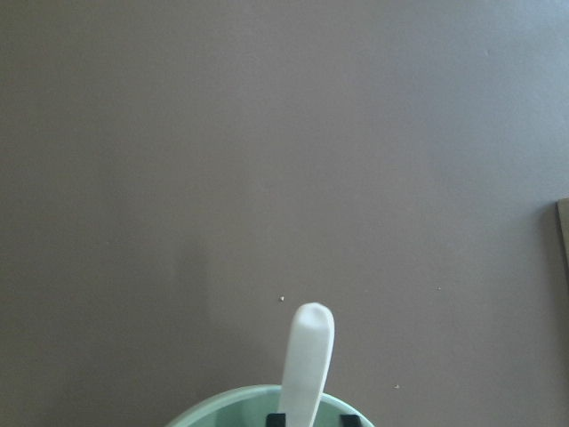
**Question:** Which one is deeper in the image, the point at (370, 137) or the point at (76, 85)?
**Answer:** The point at (370, 137).

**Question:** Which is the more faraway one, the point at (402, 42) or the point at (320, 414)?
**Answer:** The point at (402, 42).

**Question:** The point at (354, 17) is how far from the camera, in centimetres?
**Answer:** Approx. 28.4 cm.

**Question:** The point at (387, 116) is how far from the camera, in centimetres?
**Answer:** Approx. 28.2 cm.

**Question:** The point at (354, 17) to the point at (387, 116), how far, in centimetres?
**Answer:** Approx. 7.2 cm.

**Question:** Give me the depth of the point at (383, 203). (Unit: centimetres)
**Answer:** Approx. 27.1 cm.

